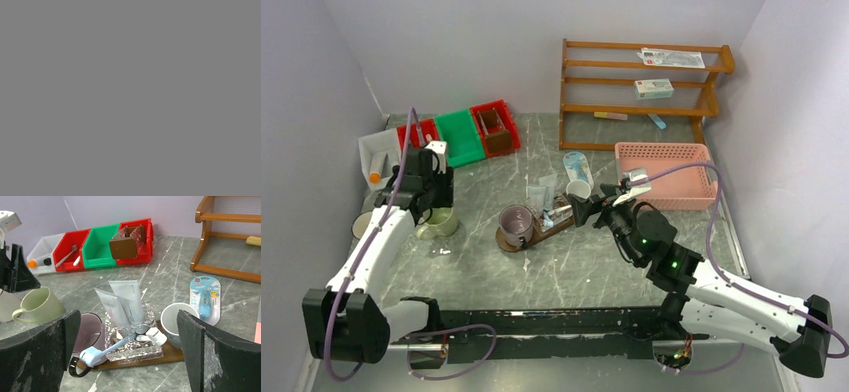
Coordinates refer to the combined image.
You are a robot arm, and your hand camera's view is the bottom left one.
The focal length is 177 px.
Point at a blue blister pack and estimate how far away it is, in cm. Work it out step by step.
Location: (204, 296)
Endpoints: (189, 300), (220, 300)
Span in pixels = 220 - 189 = 31 px
Real span ≈ 7.6 cm
Depth = focal length * real span / span in pixels = 177 * 7.6 / 31 = 43.4 cm
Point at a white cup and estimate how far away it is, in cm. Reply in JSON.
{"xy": [169, 320], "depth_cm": 35.0}
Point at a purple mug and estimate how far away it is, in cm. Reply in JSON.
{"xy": [89, 331], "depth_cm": 42.1}
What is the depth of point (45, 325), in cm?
10.6
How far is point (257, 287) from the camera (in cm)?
45.1
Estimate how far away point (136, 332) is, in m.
0.34
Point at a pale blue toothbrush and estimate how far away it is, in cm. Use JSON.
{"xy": [114, 347], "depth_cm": 30.5}
